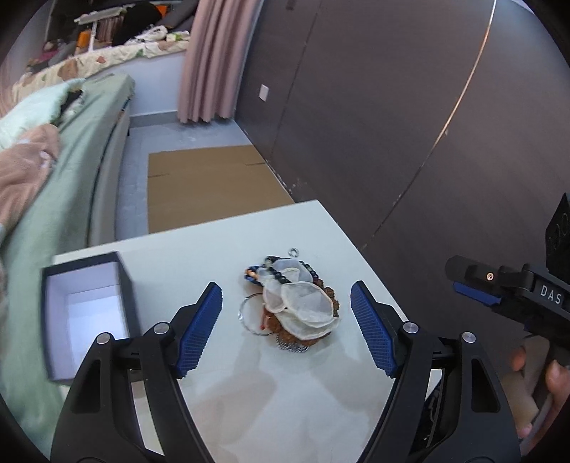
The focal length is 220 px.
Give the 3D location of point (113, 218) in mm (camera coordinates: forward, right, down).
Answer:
(603, -610, -37)

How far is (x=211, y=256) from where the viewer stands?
0.264 meters

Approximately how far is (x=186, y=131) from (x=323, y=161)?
1060 millimetres

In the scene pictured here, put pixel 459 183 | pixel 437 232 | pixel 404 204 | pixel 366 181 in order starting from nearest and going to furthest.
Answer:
pixel 459 183
pixel 437 232
pixel 404 204
pixel 366 181

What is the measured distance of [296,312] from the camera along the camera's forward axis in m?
0.188

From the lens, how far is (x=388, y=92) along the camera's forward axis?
541 millimetres

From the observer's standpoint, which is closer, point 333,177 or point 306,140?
point 333,177

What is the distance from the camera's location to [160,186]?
931mm

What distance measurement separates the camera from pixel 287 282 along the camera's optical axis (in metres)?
0.230

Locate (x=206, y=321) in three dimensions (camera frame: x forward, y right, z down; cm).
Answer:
(9.0, -3.6, 4.3)

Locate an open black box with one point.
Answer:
[82,313]

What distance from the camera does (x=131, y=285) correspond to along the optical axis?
193mm

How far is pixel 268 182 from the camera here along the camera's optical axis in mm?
1157

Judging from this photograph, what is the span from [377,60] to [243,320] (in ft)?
2.664

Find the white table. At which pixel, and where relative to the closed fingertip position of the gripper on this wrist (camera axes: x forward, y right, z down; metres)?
[320,409], offset (0.040, 0.037, 0.155)

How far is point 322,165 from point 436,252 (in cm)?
56.3

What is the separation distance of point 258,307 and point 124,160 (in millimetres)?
1268

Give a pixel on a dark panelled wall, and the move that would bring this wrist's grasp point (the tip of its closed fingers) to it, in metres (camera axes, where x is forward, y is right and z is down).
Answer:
(392, 107), offset (0.416, 0.333, -0.412)

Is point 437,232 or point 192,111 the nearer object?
point 437,232

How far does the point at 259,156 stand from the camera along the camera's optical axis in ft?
4.312
